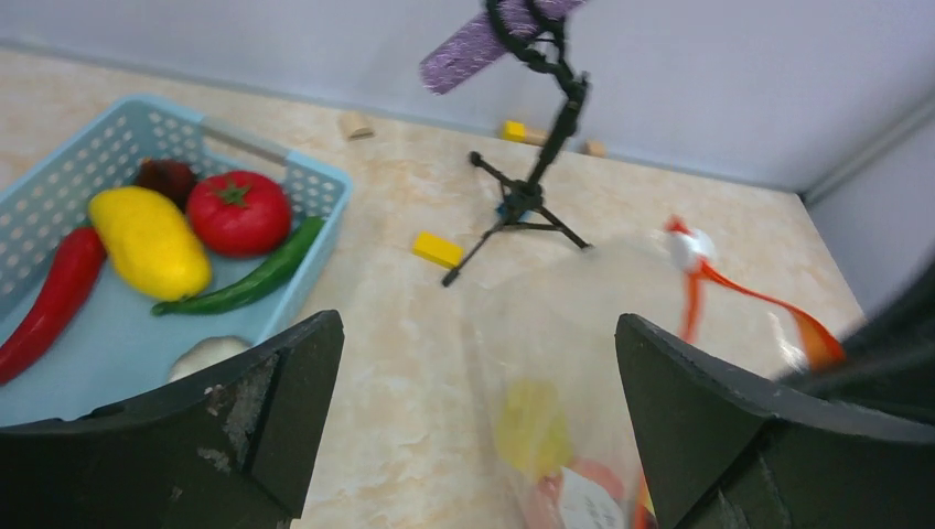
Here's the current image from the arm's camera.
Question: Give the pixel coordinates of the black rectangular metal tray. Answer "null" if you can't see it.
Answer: null

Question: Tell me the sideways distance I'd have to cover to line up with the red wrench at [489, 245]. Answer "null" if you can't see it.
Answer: null

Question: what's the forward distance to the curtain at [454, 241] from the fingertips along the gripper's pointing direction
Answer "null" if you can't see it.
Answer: null

